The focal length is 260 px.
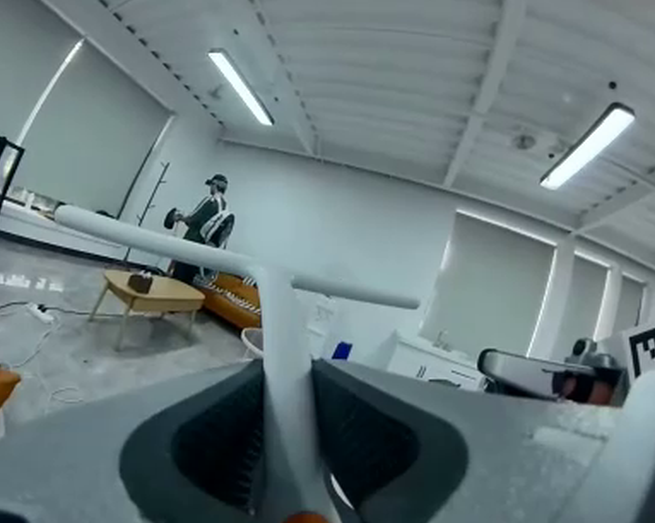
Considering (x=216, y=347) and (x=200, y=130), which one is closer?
(x=216, y=347)

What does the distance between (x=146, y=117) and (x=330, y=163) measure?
9.533 feet

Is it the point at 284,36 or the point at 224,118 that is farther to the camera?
the point at 224,118

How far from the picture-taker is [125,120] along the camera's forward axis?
8.496ft

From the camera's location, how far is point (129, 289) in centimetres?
151.4

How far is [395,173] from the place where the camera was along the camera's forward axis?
333.8cm

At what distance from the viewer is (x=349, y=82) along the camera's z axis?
2.19m

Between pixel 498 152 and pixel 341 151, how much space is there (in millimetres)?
2036

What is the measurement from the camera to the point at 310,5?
1.41m

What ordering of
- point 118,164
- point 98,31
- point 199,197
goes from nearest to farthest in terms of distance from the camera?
point 98,31 < point 118,164 < point 199,197

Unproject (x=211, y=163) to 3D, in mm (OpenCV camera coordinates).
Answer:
(-2092, -1782, 4152)

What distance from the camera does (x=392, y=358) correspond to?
2.73 meters

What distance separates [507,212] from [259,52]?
3606 millimetres

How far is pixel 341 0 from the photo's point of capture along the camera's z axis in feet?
4.31

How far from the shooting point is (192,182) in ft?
13.35

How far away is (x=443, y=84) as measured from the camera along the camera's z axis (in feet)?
6.00

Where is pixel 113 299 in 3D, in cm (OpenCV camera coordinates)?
(-216.4, 45.8, 211.9)

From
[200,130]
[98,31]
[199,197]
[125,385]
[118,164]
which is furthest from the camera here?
[199,197]

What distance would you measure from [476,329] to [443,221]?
144.7cm

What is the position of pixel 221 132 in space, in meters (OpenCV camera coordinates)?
(-1.923, -2.388, 4.129)

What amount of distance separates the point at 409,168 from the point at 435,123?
3.067 ft

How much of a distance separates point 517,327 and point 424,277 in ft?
4.63

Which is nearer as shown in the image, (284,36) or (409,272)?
(284,36)
